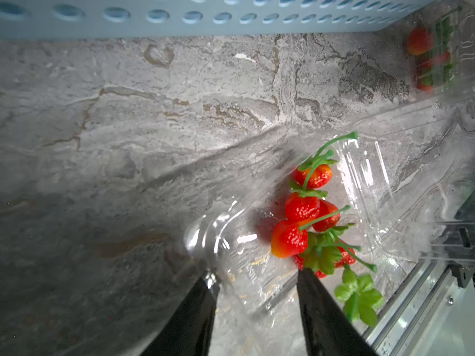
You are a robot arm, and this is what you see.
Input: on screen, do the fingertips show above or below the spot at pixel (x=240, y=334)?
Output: Above.
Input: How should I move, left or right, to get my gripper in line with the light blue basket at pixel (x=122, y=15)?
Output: Left.
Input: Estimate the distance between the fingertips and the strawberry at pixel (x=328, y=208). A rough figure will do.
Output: 66 millimeters.
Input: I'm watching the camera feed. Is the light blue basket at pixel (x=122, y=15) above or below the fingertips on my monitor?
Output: Above.
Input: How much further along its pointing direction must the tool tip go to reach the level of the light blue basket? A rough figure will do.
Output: 40 millimeters.
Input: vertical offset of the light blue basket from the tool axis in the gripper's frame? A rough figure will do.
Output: Up: 105 millimeters.
